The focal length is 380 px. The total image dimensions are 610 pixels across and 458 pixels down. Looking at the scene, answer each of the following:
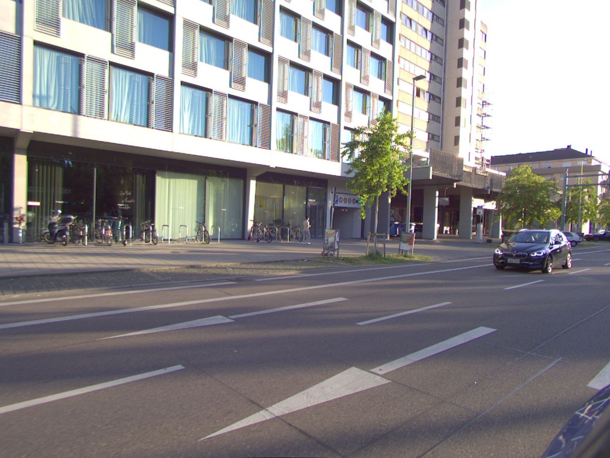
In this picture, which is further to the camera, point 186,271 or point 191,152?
point 191,152

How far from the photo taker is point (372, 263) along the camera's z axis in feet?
51.0

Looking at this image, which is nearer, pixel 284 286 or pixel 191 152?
pixel 284 286

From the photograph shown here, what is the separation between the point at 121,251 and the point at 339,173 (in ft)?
48.7

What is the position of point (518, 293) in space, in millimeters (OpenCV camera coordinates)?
(4979, 1443, 9188)

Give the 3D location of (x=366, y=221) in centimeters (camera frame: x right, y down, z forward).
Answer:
(490, -54, 3061)

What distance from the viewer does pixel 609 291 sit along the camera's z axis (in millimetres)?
9974

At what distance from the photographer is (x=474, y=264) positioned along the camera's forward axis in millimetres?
16512

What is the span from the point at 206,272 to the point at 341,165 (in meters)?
15.7

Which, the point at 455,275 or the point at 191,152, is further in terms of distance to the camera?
the point at 191,152

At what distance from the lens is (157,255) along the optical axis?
13.6 meters

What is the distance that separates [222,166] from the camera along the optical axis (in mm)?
21520

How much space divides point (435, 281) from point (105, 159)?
15.2 m

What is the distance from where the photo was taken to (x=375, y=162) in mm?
16151

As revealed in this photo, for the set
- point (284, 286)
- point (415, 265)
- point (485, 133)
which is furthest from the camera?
point (485, 133)

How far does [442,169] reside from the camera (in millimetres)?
28166

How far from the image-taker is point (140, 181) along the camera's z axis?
2357 inches

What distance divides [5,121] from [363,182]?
45.2 ft

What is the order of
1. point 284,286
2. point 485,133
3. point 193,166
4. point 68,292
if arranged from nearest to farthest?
point 68,292
point 284,286
point 193,166
point 485,133

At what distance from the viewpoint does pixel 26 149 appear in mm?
14816

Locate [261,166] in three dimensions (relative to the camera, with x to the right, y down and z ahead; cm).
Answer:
(-254, -348, 2168)

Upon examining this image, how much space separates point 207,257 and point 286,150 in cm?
1043

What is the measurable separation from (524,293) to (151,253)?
11995 millimetres
